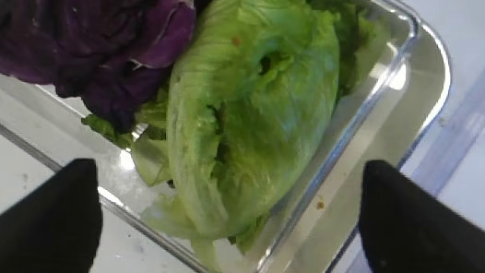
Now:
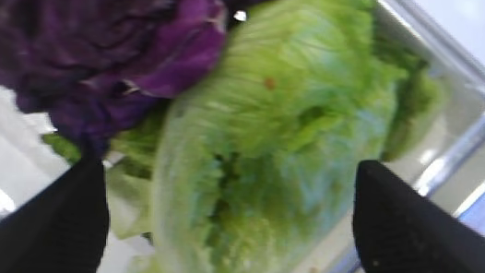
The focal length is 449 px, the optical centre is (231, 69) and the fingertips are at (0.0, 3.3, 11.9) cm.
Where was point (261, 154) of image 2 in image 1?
[241, 99]
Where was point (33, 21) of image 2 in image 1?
[57, 25]
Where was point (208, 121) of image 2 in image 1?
[198, 80]
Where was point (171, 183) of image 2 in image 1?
[179, 134]
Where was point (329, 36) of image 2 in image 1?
out of view
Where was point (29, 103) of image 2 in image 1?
[67, 90]
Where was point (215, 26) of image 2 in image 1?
[186, 4]
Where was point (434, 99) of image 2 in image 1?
[370, 33]
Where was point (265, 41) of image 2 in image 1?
[227, 10]
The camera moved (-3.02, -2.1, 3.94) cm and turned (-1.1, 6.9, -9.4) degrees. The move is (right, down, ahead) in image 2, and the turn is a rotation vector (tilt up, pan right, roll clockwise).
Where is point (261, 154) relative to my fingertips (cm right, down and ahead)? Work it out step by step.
In image 1: (241, 99)
Lens distortion: small
With the camera's turn undone = (241, 99) rotated by (1.1, -6.9, 9.4) degrees = (183, 87)
Disparity in x = 183 - 261 = -78 px
Pixels from centre = 183 - 231 = -48 px
Depth = (focal length · move right - pixels from centre · move ahead) / disparity = (449 · (-3.02) - (-48) · 3.94) / (-78) = (-1355.98 - (-189.12)) / (-78) = -1166.86 / (-78) = 15.0 cm
Right of the camera = (x - centre x) · depth / focal length = (261 - 231) · 15.0 / 449 = 1.0 cm
Down from the camera = (y - centre y) · depth / focal length = (154 - 69) · 15.0 / 449 = 2.8 cm
Offset = (right, down, depth) - fingertips = (1.0, 2.8, 15.0) - (0.0, 3.3, 11.9) = (1.0, -0.5, 3.1) cm
Between the fingers? no
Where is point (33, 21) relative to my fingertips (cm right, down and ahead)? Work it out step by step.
In image 1: (57, 25)
Lens distortion: small
With the camera's turn undone = (57, 25) rotated by (1.1, -6.9, 9.4) degrees = (2, -20)
Disparity in y = -20 - 21 = -41 px
Pixels from centre = -20 - 69 = -89 px
Depth = (focal length · move down - pixels from centre · move ahead) / disparity = (449 · (-2.1) - (-89) · 3.94) / (-41) = (-942.9 - (-350.66)) / (-41) = -592.24 / (-41) = 14.4 cm
Right of the camera = (x - centre x) · depth / focal length = (33 - 231) · 14.4 / 449 = -6.4 cm
Down from the camera = (y - centre y) · depth / focal length = (21 - 69) · 14.4 / 449 = -1.5 cm
Offset = (right, down, depth) - fingertips = (-6.4, -1.5, 14.4) - (0.0, 3.3, 11.9) = (-6.4, -4.8, 2.5) cm
Between the fingers? no
